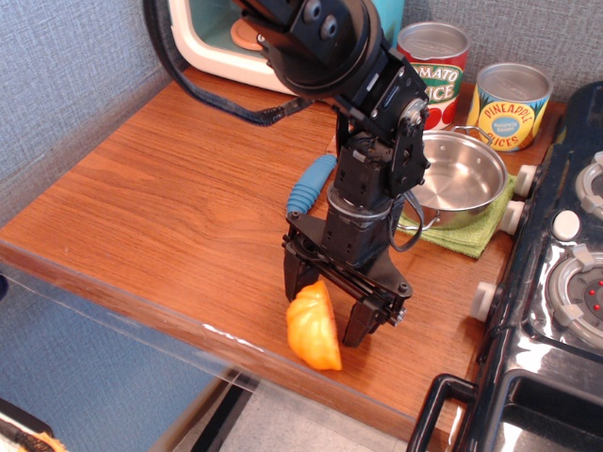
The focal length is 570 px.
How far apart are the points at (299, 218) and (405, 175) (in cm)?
9.4
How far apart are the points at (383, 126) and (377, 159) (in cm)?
3.7
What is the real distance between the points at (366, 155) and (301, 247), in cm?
10.1
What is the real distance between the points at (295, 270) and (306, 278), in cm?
2.4
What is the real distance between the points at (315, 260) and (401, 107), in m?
0.14
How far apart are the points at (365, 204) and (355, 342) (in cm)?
10.6
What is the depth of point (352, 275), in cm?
38.5
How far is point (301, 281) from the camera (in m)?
0.42
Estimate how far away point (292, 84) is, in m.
0.24
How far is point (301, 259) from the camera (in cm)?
39.5
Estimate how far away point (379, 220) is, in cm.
35.4
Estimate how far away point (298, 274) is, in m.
0.41
